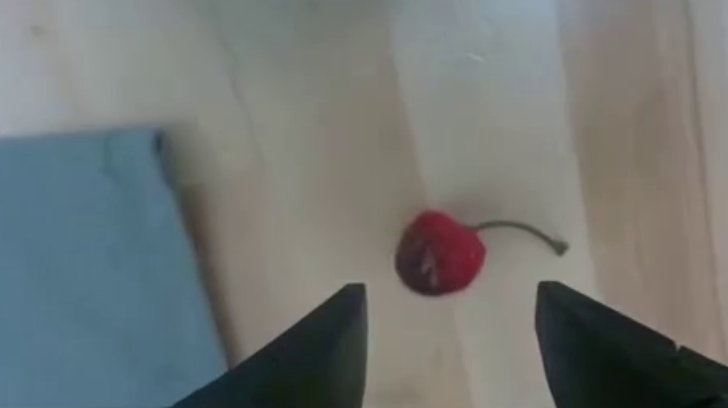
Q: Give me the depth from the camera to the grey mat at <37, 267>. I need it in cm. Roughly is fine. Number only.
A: 16
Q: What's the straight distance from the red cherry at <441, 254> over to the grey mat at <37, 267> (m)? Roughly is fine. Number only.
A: 0.12
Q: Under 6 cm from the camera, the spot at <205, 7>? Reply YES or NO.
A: NO.
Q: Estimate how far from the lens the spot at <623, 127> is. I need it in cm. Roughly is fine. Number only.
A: 14
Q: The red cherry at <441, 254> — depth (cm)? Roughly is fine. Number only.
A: 15
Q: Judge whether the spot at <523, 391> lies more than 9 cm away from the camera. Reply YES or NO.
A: YES.
